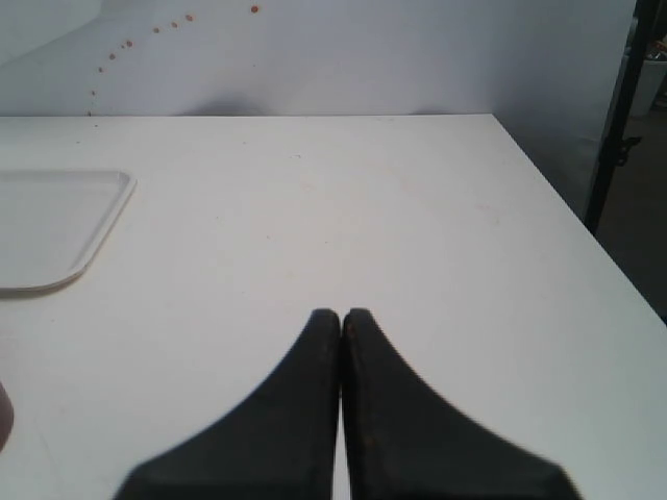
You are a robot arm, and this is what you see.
Q: Find the depth of the spot at (383, 401).
A: Approx. 7.6 centimeters
Q: What's the extra depth of the spot at (478, 178) beyond the spot at (340, 285)?
A: Approx. 16.0 centimeters
Q: How far does the camera sit from the spot at (562, 268)?
A: Approx. 43.3 centimeters
Q: what's the real distance the spot at (85, 181) to the spot at (376, 95)
A: Approx. 38.4 centimeters
Q: How far back from the lens is the spot at (376, 95)?
A: Approx. 70.8 centimeters
Q: The spot at (478, 178) is how far from the spot at (383, 401)?
A: Approx. 52.1 centimeters
Q: In this picture, how far from the camera is the spot at (26, 468)?
A: Approx. 27.5 centimeters
